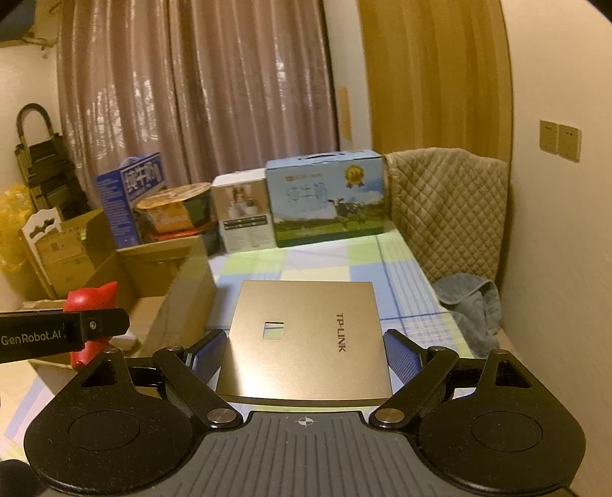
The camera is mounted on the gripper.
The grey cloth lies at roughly 765 millimetres from the camera.
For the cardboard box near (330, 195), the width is 271 millimetres.
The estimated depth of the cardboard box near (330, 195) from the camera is 658 millimetres.
